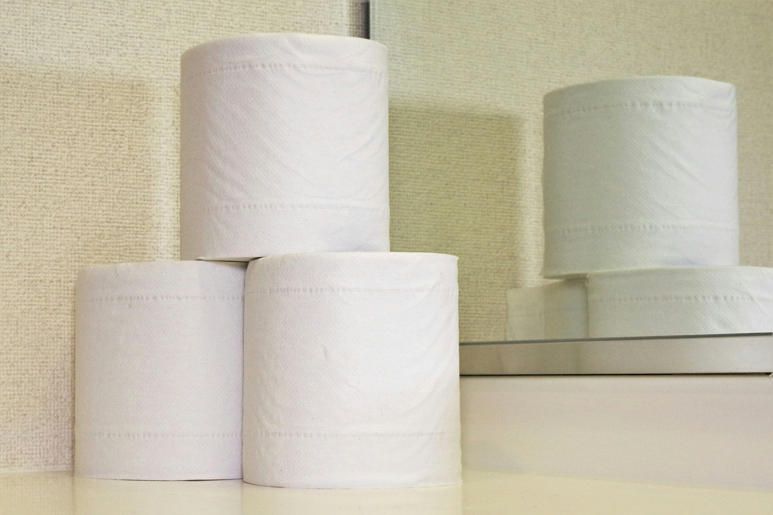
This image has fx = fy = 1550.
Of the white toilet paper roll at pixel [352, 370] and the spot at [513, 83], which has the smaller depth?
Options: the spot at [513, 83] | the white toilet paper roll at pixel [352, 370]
the white toilet paper roll at pixel [352, 370]

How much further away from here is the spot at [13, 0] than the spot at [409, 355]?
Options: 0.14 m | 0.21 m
0.14 m

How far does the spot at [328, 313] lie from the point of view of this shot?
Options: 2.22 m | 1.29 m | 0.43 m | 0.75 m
0.75 m

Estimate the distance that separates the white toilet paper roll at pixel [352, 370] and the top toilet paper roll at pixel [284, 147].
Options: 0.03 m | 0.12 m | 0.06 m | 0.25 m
0.12 m

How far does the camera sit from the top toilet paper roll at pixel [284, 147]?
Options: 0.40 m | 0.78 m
0.78 m

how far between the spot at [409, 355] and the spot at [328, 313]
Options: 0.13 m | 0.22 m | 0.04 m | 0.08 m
0.04 m

